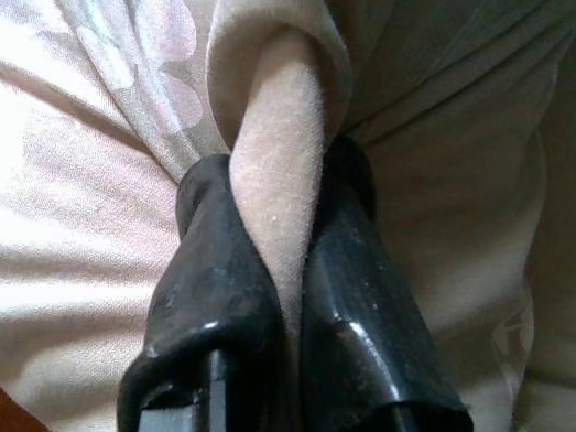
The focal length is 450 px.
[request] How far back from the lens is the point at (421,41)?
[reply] Around 8.2 cm.
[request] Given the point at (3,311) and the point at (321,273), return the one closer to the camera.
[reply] The point at (321,273).
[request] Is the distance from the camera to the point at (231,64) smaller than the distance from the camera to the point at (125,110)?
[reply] Yes.
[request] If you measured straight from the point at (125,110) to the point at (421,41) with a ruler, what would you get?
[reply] Around 6.2 cm.
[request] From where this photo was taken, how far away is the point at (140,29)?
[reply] Around 9.4 cm.
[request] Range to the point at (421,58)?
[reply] Around 8.4 cm.
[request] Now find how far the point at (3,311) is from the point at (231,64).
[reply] Around 7.7 cm.
